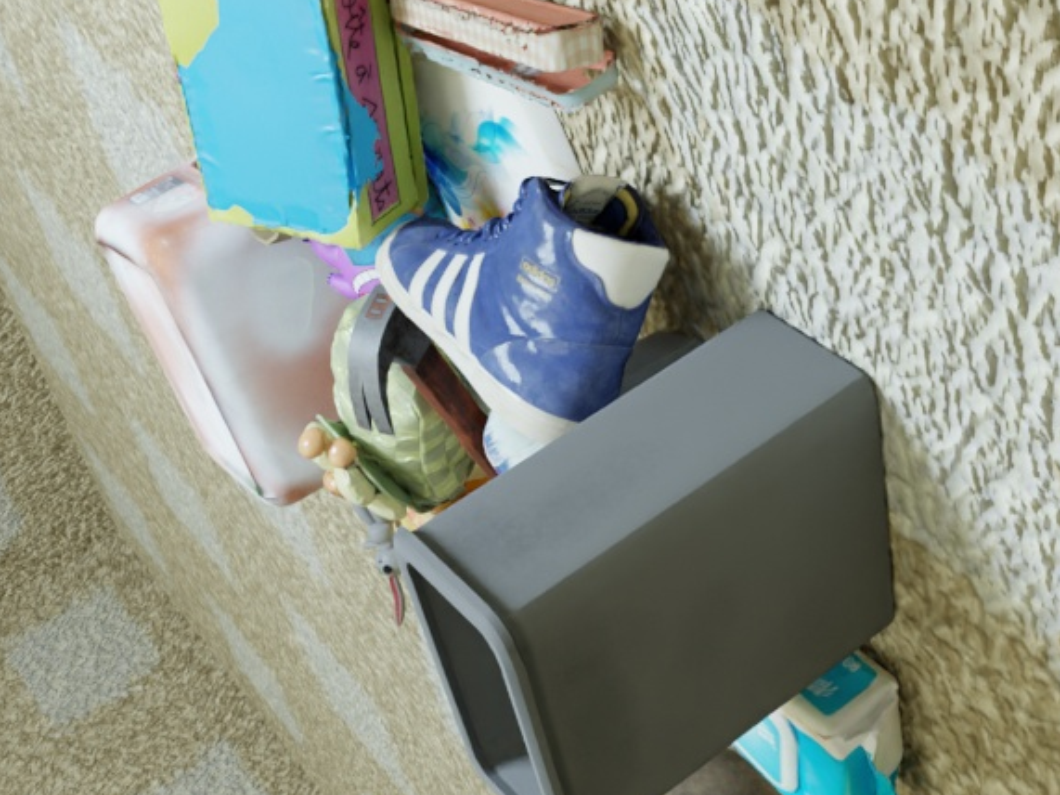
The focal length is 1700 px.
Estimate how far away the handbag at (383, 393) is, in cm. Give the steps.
Edges: (339, 318), (480, 486)
True size ≈ 15.3 cm
Size in pixels = √((480 − 339)² + (486 − 318)²) = 219 px
Depth = focal length × true size ÷ size in pixels = 1700 × 15.3 ÷ 219 = 118.8 cm
